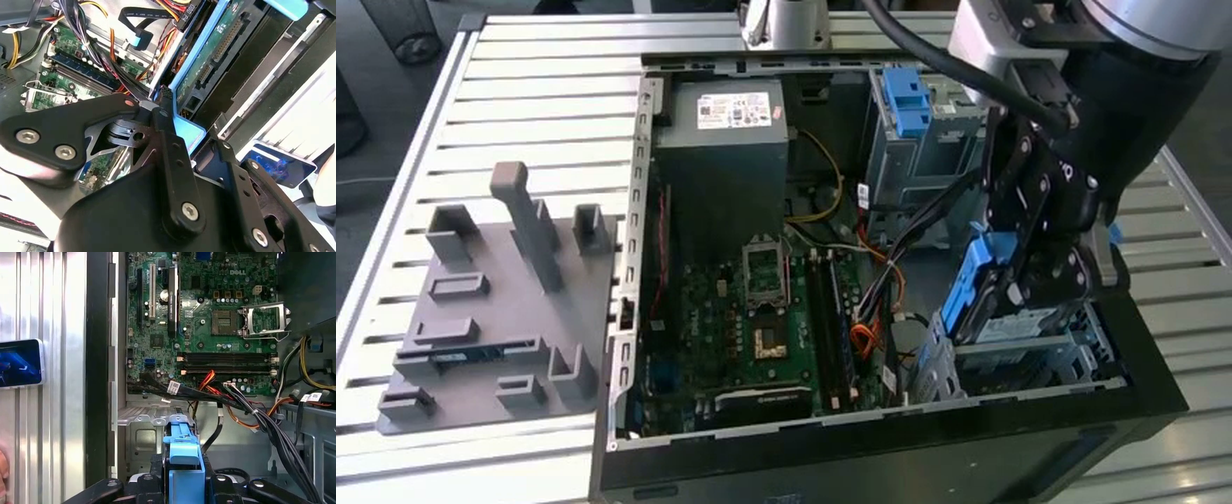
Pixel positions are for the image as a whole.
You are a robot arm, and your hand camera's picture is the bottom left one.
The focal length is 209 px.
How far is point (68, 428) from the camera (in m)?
0.355
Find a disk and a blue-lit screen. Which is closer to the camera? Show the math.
Disk: pixel (183, 473), depth ≈ 11.7 cm
Blue-lit screen: pixel (21, 363), depth ≈ 34.6 cm
Compare the depths: 11.7 < 34.6
Closer: disk
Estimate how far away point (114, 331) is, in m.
0.189
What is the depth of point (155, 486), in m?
0.099
